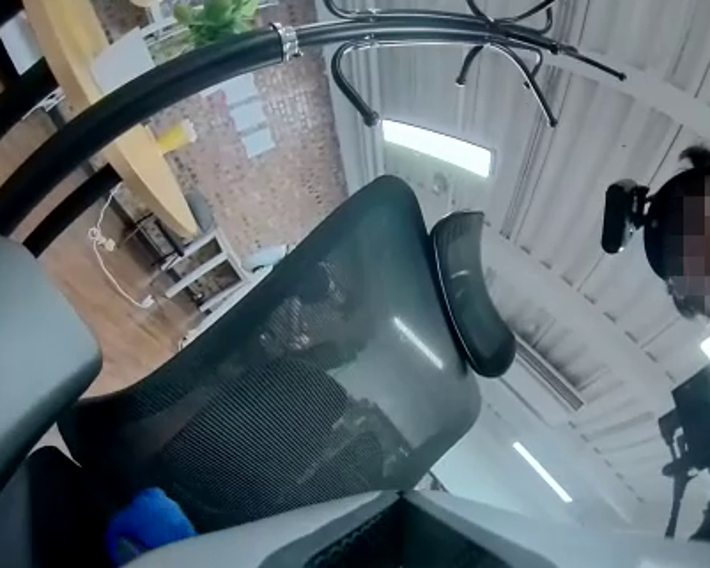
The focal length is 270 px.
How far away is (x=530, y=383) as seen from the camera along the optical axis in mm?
2217

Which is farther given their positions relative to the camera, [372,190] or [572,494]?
[572,494]

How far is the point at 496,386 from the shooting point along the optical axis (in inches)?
111.07

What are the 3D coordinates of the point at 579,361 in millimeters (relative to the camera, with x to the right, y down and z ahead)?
(2111, 632, 1917)

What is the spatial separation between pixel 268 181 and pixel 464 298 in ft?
8.909

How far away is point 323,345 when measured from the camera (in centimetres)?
29.5

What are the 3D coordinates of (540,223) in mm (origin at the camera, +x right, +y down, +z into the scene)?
(1454, -554, 1881)

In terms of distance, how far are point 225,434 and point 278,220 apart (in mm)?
2955

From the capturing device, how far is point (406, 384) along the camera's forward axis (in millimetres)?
373

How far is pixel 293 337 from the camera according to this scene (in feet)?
0.901

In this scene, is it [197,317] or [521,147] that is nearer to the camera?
[521,147]

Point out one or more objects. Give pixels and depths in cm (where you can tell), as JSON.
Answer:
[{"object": "backrest", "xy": [316, 374], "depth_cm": 28.7}, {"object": "cloth", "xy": [147, 524]}]

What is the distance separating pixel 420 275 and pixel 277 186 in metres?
2.746

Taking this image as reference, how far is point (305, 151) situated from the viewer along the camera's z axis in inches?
108.44

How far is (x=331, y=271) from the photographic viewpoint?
0.996ft

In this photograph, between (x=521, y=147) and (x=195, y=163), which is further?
(x=195, y=163)

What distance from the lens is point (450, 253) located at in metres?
0.412

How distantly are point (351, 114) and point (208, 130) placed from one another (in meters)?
1.335
